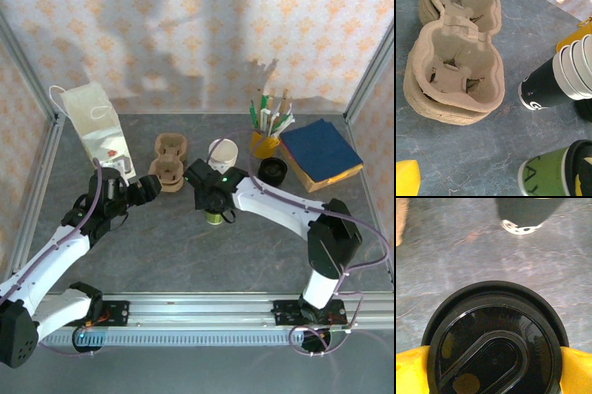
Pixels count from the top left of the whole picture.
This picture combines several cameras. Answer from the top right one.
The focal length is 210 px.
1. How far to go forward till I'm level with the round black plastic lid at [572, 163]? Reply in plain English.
Counting only the direction the gripper points, the round black plastic lid at [572, 163] is ahead of the jaw tips by 4.1 inches.
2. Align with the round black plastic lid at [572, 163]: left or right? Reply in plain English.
For alignment with the round black plastic lid at [572, 163], the direction of travel is right.
